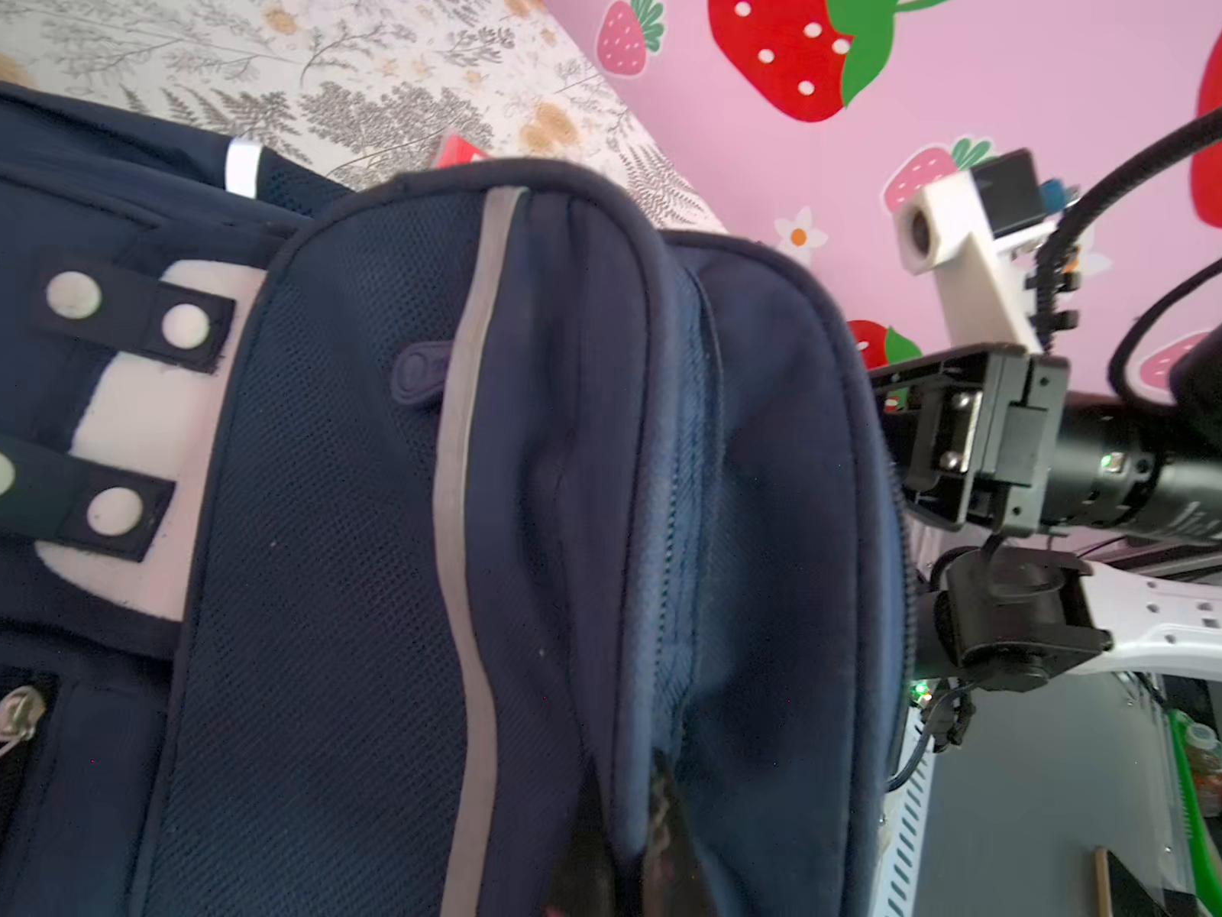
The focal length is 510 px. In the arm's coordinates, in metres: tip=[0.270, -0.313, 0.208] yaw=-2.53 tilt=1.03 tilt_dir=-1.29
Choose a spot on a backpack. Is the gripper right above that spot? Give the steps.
Backpack: pixel (414, 584)
Where the gripper would land: (428, 774)
Offset right in the picture ≈ -0.037 m
Offset up in the picture ≈ 0.041 m
Picture right, in the arm's axes = (cos(yaw), sin(yaw)) = (cos(-2.53), sin(-2.53)) = (-0.819, -0.574)
Picture up, in the arm's axes = (-sin(yaw), cos(yaw)) = (0.574, -0.819)
Move = offset right * picture right + offset up * picture up = -0.037 * (-0.819, -0.574) + 0.041 * (0.574, -0.819) = (0.054, -0.012) m
New position = tip + move = (0.270, -0.313) + (0.054, -0.012) = (0.324, -0.325) m
Length of the move = sqrt(0.054^2 + (-0.012)^2) = 0.055 m
Lined up (within 0.02 m)? 0.055 >= 0.02, so no
